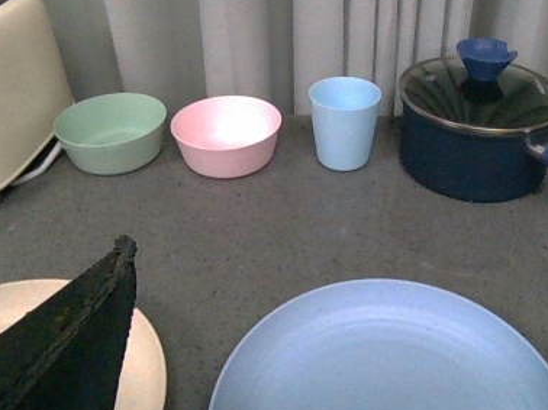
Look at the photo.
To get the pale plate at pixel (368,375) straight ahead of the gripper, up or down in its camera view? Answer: down
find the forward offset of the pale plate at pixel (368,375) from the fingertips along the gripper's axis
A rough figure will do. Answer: 183 mm
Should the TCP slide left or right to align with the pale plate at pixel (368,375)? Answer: right
